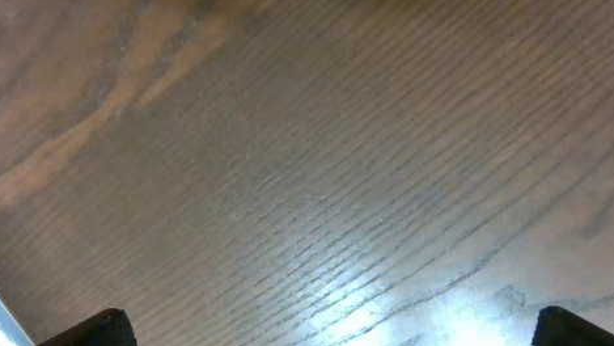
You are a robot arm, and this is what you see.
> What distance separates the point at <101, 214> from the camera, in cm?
23.2 centimetres
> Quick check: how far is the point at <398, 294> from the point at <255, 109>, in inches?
4.7 inches
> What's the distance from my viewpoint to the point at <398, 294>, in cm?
21.9 centimetres
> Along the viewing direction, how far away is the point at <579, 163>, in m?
0.194 metres
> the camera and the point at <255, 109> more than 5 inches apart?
Yes
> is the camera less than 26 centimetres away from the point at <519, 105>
Yes
